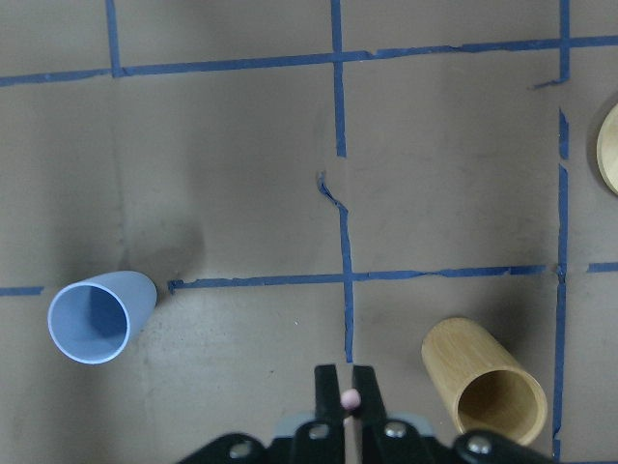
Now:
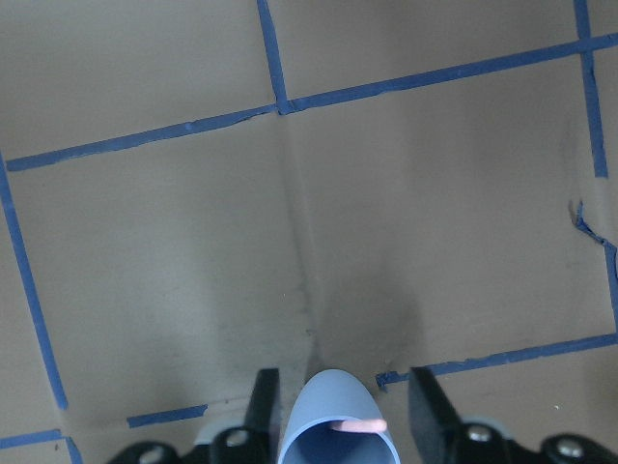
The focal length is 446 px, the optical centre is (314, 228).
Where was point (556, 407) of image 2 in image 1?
[295, 322]
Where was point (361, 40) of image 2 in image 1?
[176, 30]
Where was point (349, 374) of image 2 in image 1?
[145, 276]
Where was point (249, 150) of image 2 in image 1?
[89, 100]
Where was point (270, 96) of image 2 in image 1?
[108, 62]
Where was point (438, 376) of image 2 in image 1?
[212, 288]
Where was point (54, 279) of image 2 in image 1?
out of view
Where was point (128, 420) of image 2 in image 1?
out of view
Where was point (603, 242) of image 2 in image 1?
[337, 204]
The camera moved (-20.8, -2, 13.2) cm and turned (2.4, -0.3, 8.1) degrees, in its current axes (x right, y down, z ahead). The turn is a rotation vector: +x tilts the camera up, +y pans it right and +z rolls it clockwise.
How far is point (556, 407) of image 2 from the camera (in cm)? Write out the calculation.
In image 1: (295, 322)
Lens distortion: small
Corrected for the turn = (295, 322) rotated by (-2.4, 0.3, -8.1) degrees = (312, 343)
Parallax in x = 312 − 556 = -244 px
Pixels from centre = 312 − 314 = -2 px
Depth = (focal length × move right − pixels from centre × move ahead) / parallax = (446 × (-20.8) − (-2) × 13.2) / (-244) = (-9276.8 − (-26.4)) / (-244) = -9250.4 / (-244) = 37.9 cm
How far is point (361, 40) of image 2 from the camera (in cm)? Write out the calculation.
In image 1: (176, 30)
Lens distortion: small
Corrected for the turn = (176, 30) rotated by (-2.4, 0.3, -8.1) degrees = (156, 73)
Parallax in x = 156 − 361 = -205 px
Pixels from centre = 156 − 314 = -158 px
Depth = (focal length × move right − pixels from centre × move ahead) / parallax = (446 × (-20.8) − (-158) × 13.2) / (-205) = (-9276.8 − (-2085.6)) / (-205) = -7191.2 / (-205) = 35.1 cm
